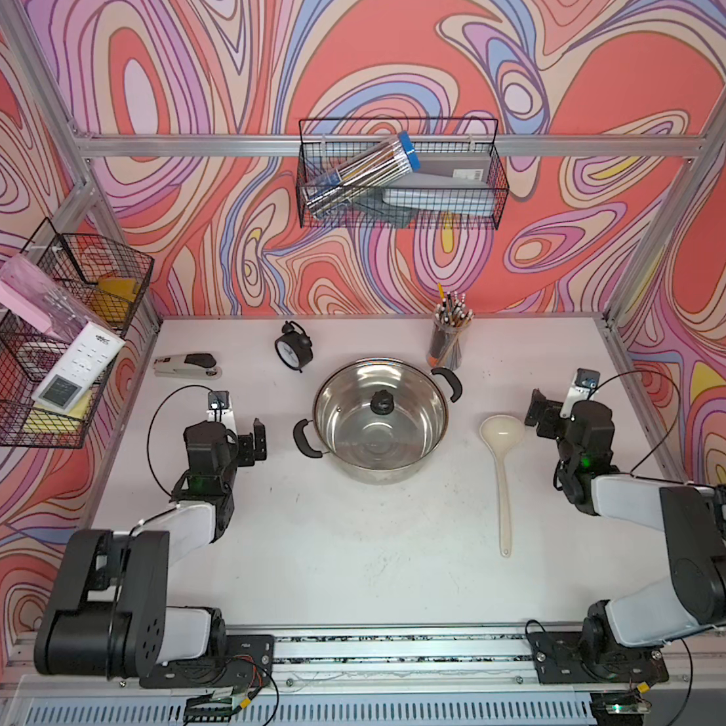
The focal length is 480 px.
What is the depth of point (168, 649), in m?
0.547
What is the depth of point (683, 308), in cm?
100.6
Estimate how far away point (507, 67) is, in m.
0.838
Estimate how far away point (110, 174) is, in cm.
96.7
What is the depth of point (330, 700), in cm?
72.2
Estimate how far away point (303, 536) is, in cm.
90.2
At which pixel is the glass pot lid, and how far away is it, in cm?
(380, 412), 88.4 cm
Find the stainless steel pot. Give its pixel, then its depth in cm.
(378, 422), 103.2 cm
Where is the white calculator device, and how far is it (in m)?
(83, 362), 0.696 m
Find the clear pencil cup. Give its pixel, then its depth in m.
(452, 313), 1.006 m
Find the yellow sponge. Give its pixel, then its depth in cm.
(114, 296), 79.0 cm
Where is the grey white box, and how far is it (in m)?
(441, 183), 0.891 m
